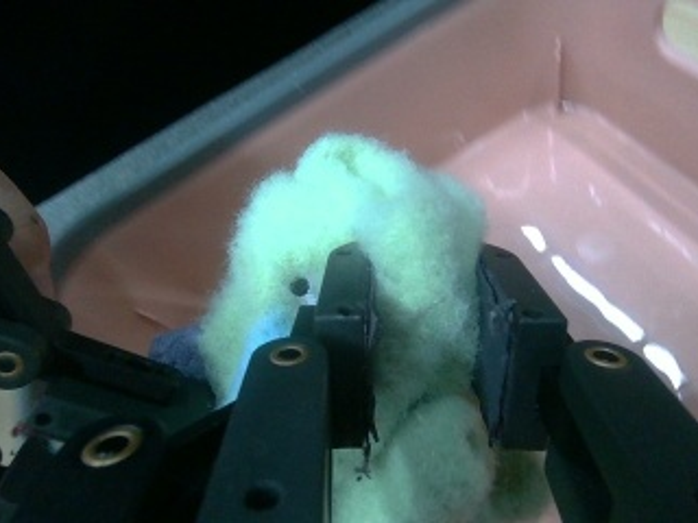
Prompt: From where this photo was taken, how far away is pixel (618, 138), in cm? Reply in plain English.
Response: Seen from the camera, pixel (618, 138) lies at a depth of 22.0 centimeters.

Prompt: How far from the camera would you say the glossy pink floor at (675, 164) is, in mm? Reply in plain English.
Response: The camera is separated from the glossy pink floor at (675, 164) by 201 millimeters.

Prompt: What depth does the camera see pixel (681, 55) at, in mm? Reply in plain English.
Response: The z-distance from the camera to pixel (681, 55) is 170 millimeters.

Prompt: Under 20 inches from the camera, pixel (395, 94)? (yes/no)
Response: yes

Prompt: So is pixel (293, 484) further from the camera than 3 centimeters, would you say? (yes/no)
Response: yes

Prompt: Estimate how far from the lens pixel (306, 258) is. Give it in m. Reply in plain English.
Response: Seen from the camera, pixel (306, 258) lies at a depth of 0.091 meters.

